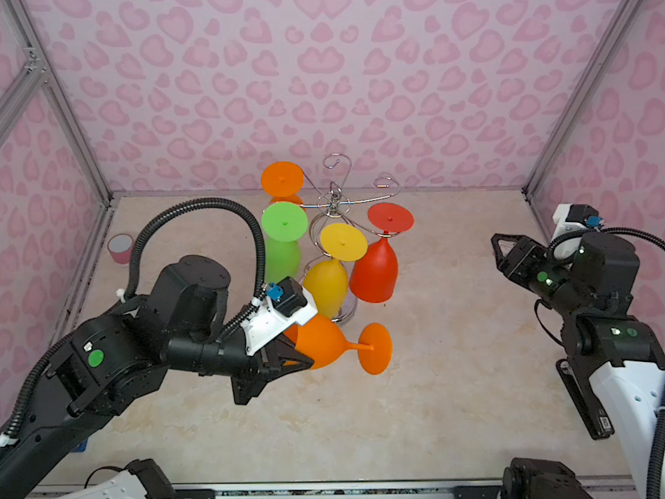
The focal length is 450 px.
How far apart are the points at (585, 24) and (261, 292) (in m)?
0.917
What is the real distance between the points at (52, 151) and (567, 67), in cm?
117.7
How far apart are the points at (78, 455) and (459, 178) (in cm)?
110.0
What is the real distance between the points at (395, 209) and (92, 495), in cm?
59.4
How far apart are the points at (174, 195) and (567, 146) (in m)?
1.028
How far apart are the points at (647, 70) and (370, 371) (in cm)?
79.5
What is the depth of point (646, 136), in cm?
88.3
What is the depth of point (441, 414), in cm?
85.9
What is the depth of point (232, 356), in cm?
49.3
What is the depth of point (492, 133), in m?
1.132
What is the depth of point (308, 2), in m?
0.896
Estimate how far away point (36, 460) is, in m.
0.389
